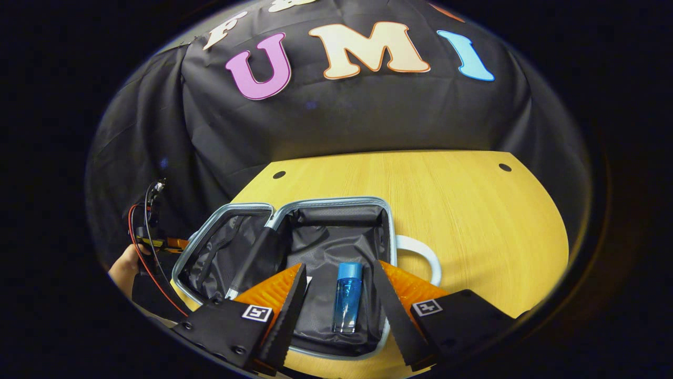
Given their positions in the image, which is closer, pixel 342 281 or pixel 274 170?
pixel 342 281

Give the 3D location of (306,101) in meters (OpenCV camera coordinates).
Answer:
(-0.103, -0.369, 0.509)

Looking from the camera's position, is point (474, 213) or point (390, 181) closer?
point (474, 213)

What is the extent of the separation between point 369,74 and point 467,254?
2.082ft

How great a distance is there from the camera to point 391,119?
52.5 centimetres

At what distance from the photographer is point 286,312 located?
0.071m

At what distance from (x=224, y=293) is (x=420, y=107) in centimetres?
83.2

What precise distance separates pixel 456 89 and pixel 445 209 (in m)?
0.516

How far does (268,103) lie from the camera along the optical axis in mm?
517

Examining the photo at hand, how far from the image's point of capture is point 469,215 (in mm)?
314

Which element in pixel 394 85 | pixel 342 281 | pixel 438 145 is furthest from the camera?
pixel 438 145

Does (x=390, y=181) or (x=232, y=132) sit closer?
(x=390, y=181)

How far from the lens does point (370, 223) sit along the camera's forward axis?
0.331 meters

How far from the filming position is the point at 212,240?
345mm

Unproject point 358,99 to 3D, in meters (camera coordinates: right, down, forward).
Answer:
(0.076, -0.366, 0.492)

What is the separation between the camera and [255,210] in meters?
0.399

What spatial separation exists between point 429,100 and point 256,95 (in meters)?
0.642

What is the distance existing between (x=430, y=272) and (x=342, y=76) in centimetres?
65.3

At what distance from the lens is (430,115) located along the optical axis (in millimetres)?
483

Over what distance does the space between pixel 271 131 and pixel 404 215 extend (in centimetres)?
58.9

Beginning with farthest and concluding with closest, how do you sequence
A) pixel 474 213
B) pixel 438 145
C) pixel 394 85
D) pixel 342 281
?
1. pixel 438 145
2. pixel 394 85
3. pixel 474 213
4. pixel 342 281

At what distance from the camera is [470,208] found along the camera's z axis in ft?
1.076

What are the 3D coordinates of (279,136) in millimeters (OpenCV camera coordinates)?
(-228, -263, 619)
